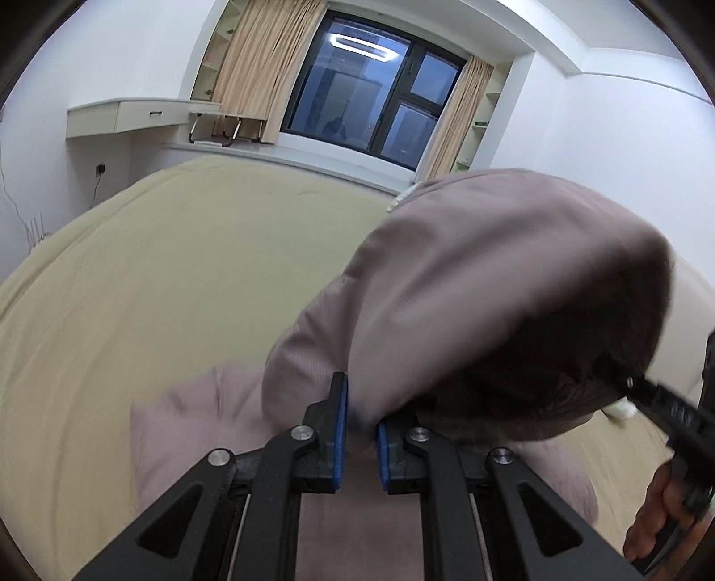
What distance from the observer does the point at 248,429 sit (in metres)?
0.18

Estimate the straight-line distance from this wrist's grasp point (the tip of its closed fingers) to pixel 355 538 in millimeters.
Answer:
126

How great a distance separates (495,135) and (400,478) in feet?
7.87

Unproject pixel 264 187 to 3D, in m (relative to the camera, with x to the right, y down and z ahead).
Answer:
(-0.288, -0.376, 0.764)

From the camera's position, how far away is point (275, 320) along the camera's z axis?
332mm

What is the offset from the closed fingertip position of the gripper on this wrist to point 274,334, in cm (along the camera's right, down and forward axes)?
(-9.7, -0.4, 18.2)

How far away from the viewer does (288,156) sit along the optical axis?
169.5cm

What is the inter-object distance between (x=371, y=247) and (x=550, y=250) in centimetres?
7.2

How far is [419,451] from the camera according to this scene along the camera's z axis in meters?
0.07

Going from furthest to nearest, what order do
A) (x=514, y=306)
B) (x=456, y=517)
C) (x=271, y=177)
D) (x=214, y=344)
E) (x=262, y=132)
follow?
(x=262, y=132)
(x=271, y=177)
(x=214, y=344)
(x=514, y=306)
(x=456, y=517)

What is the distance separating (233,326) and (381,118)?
9.086 feet

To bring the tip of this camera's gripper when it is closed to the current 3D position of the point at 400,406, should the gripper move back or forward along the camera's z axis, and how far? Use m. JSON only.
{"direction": "back", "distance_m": 0.042}

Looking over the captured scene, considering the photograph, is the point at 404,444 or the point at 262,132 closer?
the point at 404,444

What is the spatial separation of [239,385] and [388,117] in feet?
9.45

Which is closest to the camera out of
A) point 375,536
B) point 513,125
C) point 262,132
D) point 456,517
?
point 456,517

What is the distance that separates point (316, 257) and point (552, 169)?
225.3 centimetres

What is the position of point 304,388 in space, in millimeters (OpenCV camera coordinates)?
(-26, 40, 131)

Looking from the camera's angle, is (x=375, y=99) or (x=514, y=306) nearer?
(x=514, y=306)

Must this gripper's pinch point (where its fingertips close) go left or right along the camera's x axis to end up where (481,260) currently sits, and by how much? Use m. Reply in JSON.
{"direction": "right", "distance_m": 0.038}

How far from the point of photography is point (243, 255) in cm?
42.4

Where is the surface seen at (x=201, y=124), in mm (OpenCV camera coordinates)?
(-1214, -1426, 1527)

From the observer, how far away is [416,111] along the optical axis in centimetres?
222.9

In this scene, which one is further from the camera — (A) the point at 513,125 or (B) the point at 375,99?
(B) the point at 375,99

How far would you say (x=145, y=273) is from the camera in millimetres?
300

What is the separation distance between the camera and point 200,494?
0.164 ft

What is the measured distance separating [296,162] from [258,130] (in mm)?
877

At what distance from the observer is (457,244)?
0.267ft
